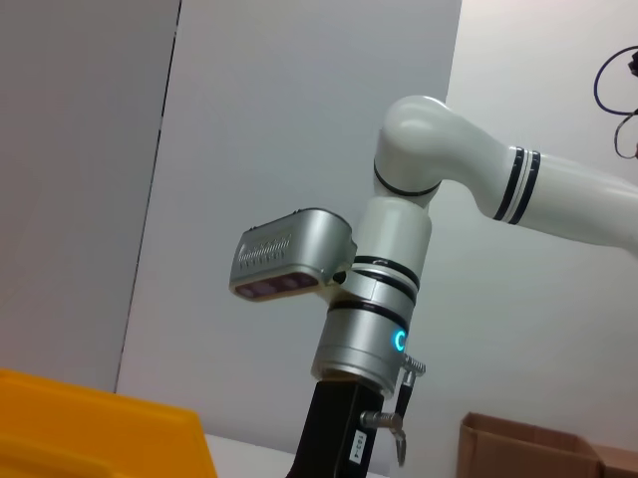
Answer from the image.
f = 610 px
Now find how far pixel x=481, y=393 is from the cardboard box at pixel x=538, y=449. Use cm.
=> 33.0
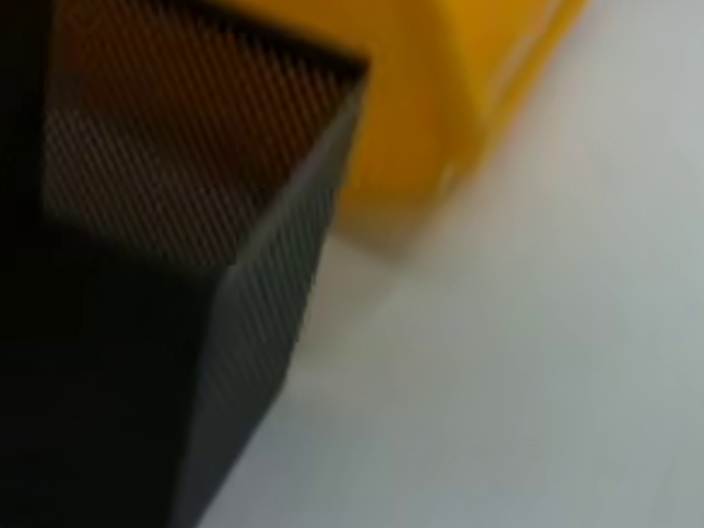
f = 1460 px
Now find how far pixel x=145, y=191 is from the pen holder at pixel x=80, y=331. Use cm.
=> 8.1
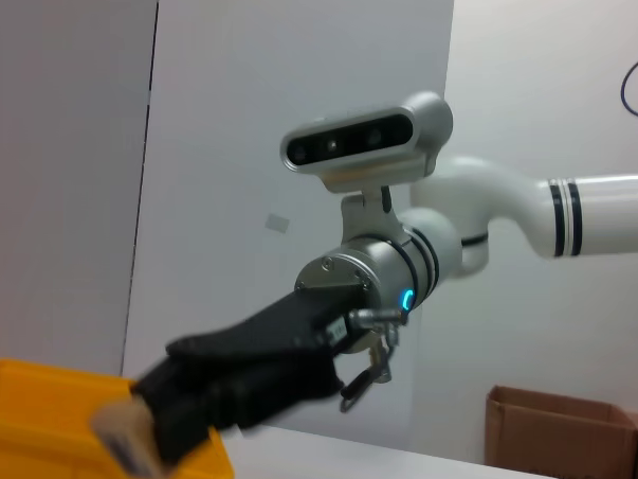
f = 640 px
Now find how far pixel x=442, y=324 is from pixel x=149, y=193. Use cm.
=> 190.0
